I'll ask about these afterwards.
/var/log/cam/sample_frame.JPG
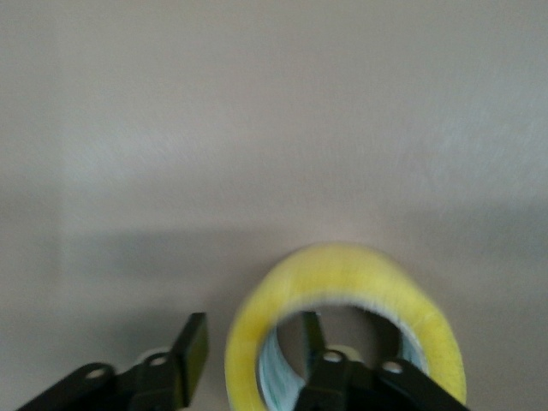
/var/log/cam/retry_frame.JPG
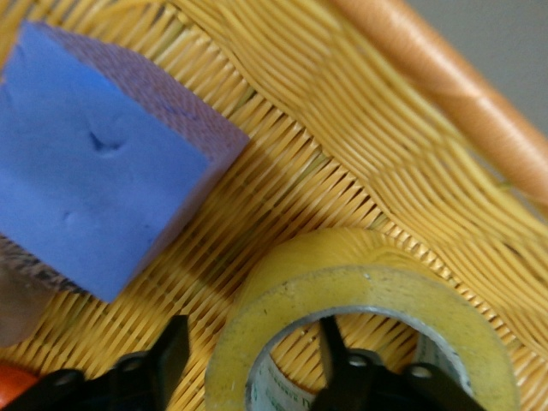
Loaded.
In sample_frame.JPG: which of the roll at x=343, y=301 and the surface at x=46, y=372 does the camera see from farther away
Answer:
The surface at x=46, y=372.
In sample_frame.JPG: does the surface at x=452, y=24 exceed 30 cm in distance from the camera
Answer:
No.
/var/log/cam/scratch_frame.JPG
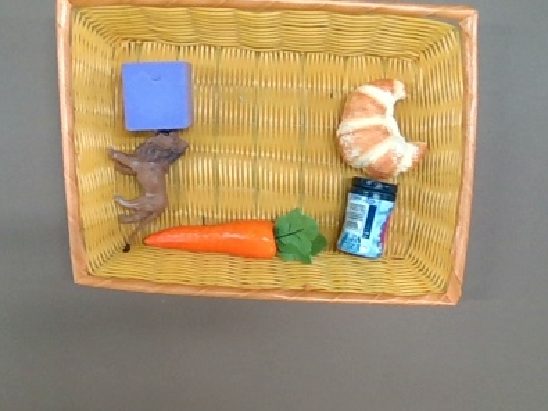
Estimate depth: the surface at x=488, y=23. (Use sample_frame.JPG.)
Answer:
18.7 cm.
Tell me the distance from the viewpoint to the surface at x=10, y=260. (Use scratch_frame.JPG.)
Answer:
58.8 cm.
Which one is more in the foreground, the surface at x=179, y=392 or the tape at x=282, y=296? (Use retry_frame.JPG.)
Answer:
The tape at x=282, y=296.
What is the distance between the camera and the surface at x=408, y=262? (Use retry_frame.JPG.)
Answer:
12.6 cm.
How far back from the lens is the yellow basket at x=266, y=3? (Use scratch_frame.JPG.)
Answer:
50.2 cm.
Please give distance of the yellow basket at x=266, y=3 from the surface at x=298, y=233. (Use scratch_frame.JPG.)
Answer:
22.3 cm.
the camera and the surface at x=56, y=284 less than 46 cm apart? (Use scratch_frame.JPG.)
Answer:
No.
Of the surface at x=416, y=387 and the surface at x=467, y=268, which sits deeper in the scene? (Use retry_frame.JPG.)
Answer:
The surface at x=467, y=268.
